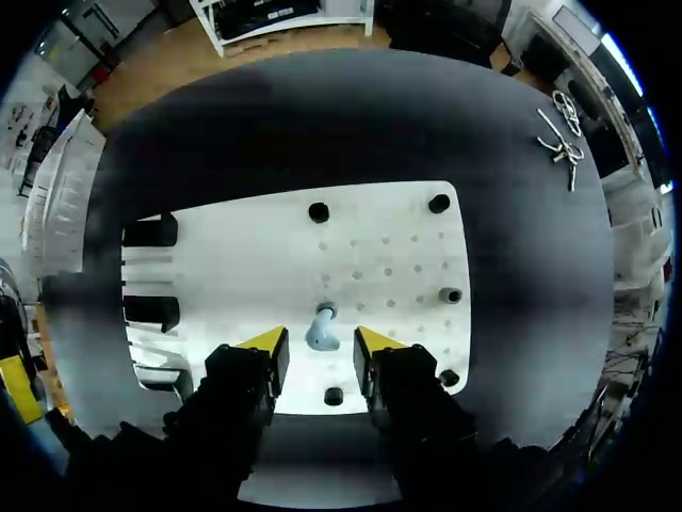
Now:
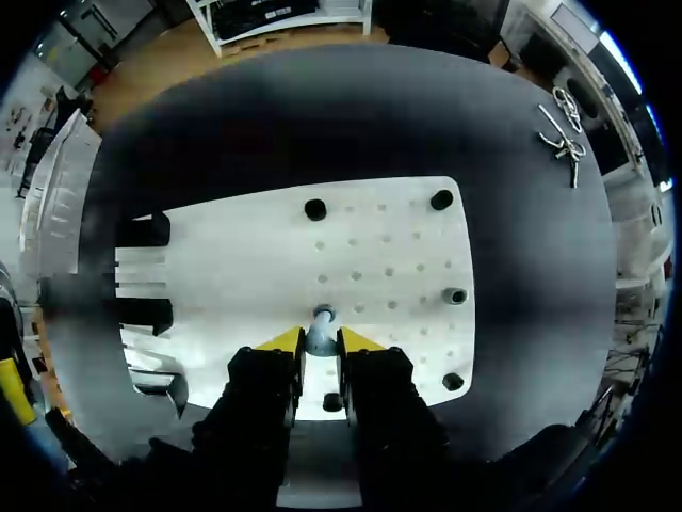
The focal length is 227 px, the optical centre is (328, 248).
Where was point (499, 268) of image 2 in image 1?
[494, 269]
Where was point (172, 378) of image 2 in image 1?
[177, 374]
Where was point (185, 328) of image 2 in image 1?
[192, 325]
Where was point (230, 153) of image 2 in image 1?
[236, 156]
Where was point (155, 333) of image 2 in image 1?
[163, 330]
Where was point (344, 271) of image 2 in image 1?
[345, 271]
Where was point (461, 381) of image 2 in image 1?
[457, 377]
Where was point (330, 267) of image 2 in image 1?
[332, 267]
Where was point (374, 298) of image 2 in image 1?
[374, 296]
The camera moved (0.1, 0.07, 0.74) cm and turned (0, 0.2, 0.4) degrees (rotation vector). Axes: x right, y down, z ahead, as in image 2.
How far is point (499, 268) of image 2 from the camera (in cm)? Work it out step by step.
Same point in image 1: (494, 269)
Lens distortion: too large to triangulate
Estimated depth ≈ 13.3 cm
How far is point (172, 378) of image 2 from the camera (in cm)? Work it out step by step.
Same point in image 1: (177, 374)
Lens distortion: too large to triangulate
Estimated depth ≈ 11.7 cm
